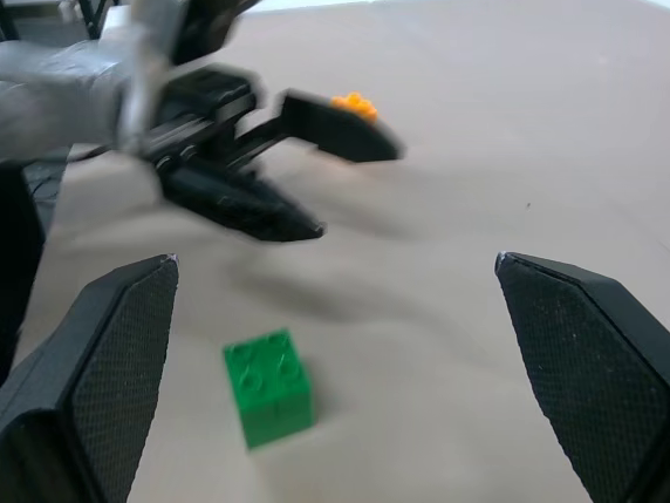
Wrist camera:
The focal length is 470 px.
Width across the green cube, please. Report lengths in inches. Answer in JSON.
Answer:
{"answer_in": 1.2}
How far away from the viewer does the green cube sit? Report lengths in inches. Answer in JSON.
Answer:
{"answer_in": 7.4}
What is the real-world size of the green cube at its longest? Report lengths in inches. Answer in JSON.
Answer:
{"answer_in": 1.7}
